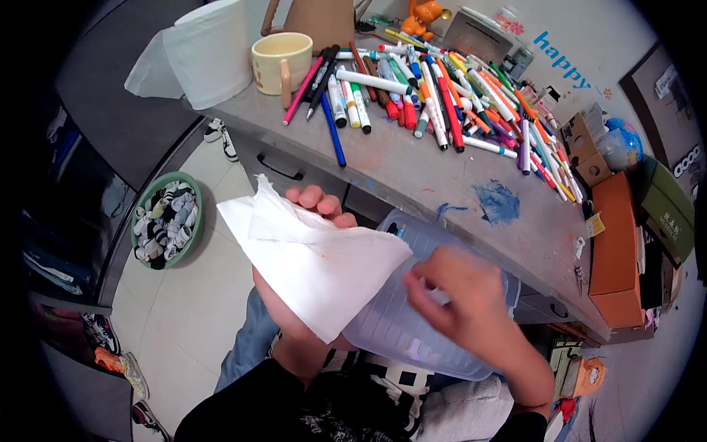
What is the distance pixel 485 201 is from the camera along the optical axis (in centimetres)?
29.3

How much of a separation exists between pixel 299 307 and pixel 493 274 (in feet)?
0.546

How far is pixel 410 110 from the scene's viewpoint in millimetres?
303

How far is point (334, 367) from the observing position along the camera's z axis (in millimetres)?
416

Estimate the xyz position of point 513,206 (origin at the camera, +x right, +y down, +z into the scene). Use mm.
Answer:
(233, -36, 309)

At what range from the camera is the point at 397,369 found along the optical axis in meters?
0.426

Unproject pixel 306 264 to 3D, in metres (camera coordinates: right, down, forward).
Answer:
(-0.053, 0.030, 0.187)

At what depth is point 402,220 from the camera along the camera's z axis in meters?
0.351

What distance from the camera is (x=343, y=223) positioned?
18.0cm

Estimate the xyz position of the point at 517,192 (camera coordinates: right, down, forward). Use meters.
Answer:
(0.258, -0.063, 0.325)

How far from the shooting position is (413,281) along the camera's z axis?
198mm

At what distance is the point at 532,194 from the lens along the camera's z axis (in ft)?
1.105

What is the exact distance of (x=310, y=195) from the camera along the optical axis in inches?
6.76

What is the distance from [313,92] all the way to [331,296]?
0.270 m

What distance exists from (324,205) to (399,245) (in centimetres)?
8.1
